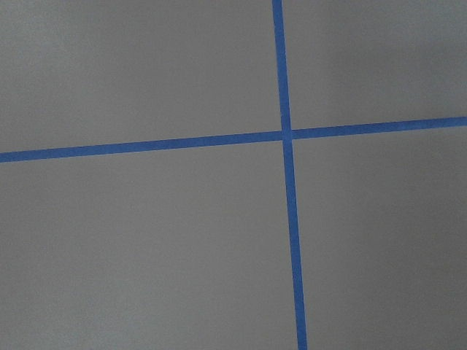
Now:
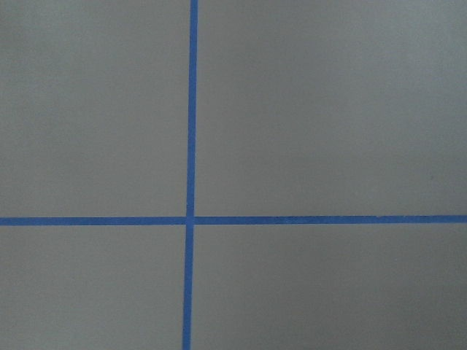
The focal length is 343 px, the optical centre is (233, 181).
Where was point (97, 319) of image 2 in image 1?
[192, 254]
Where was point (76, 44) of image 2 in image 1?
out of view
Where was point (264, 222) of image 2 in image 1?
[375, 130]
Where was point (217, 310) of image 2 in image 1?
[327, 235]
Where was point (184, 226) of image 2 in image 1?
[280, 141]
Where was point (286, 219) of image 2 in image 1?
[401, 125]
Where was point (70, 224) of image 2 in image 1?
[147, 150]
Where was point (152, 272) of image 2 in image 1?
[249, 197]
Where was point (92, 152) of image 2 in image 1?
[162, 62]
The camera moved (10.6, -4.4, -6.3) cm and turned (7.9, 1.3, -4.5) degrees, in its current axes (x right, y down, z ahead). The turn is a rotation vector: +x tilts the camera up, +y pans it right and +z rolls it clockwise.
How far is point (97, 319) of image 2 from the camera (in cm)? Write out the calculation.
Same point in image 1: (192, 254)
Lens distortion: small
Corrected for the turn = (192, 254) rotated by (-7.9, -1.3, 4.5) degrees = (175, 302)
Shift in x = 175 - 97 = 78 px
Pixels from centre = 175 - 233 = -58 px
Depth = (focal length · move right - pixels from centre · move ahead) / shift = (343 · 10.6 - (-58) · (-6.3)) / 78 = (3635.8 - 365.4) / 78 = 3270.4 / 78 = 41.9 cm
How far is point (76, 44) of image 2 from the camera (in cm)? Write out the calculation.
Same point in image 1: out of view, so can't triangulate
Depth by eye ≈ 45.4 cm
